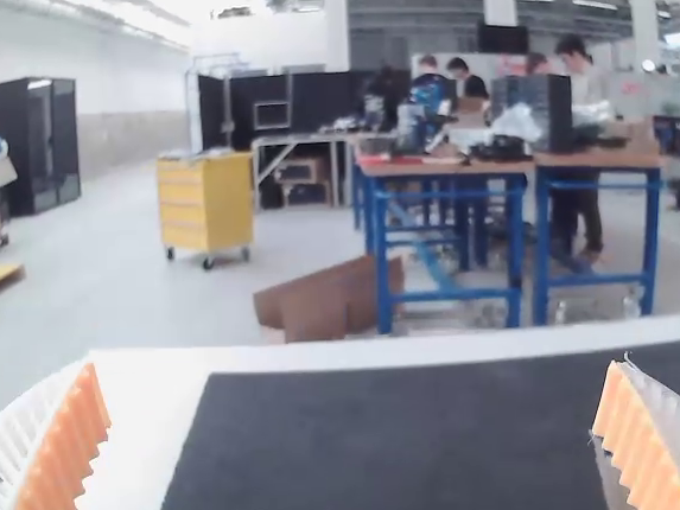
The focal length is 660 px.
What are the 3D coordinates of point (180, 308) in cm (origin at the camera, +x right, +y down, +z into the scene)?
(-96.2, 32.3, 385.8)

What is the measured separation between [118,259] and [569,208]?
11.790 ft

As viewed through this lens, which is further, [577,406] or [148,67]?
[148,67]

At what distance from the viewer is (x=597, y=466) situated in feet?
2.211

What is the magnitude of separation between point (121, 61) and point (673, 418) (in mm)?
9064

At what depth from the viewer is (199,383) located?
3.194 feet

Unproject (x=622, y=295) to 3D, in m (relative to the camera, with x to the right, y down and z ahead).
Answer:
(1.761, 0.248, 3.759)

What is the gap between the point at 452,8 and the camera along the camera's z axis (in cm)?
745.6

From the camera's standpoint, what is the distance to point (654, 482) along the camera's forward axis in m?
0.095

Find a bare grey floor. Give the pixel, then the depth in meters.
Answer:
(101,294), 4.223 meters

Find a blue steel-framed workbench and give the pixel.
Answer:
(439, 185)

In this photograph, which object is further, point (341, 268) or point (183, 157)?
point (183, 157)

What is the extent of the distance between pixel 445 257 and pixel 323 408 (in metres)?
3.734

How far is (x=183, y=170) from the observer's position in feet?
15.151

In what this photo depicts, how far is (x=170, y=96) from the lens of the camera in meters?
8.536

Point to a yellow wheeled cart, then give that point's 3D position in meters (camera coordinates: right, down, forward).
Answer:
(205, 202), at (-0.955, -0.378, 4.581)

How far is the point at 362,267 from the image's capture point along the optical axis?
3.383 meters

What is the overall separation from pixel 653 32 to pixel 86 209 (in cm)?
755.8

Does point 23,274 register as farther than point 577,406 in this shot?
Yes

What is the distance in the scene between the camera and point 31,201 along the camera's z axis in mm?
6899
